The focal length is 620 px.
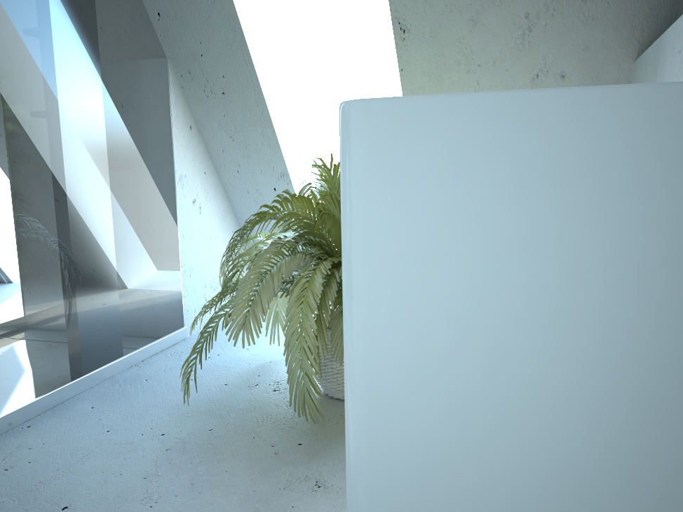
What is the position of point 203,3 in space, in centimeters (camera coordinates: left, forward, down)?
(59, 268, -109)

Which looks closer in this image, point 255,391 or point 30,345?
point 30,345

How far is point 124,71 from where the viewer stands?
262cm

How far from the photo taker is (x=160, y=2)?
2720 millimetres

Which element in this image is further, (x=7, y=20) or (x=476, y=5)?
(x=476, y=5)

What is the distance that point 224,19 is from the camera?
2707mm

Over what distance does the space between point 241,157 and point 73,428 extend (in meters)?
1.65

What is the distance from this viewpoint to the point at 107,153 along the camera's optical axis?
2.53 metres

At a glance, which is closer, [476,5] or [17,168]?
[17,168]

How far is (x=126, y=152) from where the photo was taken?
265cm

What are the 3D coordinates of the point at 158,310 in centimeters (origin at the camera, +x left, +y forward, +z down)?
(85, 290, 25)

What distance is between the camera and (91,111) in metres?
2.43

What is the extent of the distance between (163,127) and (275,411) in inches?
58.0

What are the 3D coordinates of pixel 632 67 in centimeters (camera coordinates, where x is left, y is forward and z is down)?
(-114, 245, -74)

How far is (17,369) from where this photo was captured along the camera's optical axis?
212cm

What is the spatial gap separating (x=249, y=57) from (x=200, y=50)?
0.78 ft

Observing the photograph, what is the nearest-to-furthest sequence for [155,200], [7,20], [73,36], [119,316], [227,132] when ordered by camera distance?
[7,20] < [73,36] < [119,316] < [155,200] < [227,132]

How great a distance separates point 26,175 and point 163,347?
43.3 inches

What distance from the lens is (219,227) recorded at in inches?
135

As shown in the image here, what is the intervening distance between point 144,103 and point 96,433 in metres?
1.45

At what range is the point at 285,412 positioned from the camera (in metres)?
2.19

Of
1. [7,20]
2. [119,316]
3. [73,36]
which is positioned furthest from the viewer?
[119,316]

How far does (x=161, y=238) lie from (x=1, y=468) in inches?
51.4
